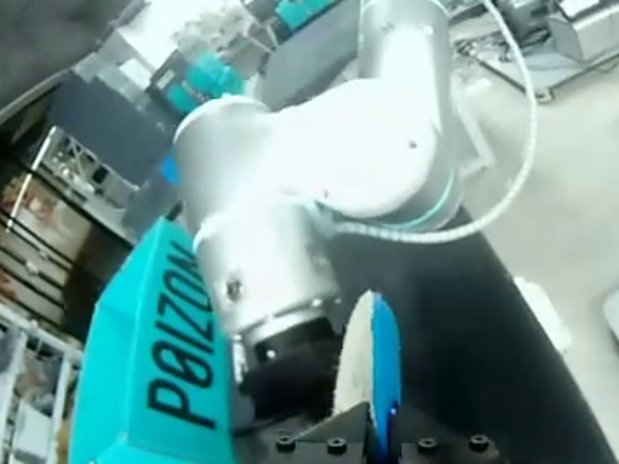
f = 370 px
the spot at (407,421) camera range: 9 cm.
measured depth of the spot at (532,258): 103 cm.
depth of the spot at (546,299): 92 cm.
less depth (the spot at (263,423) vs the spot at (265,172)): The spot at (265,172).
dist the spot at (265,172) to the spot at (546,299): 101 cm.
the spot at (461,287) or the spot at (524,153) in front: The spot at (461,287).
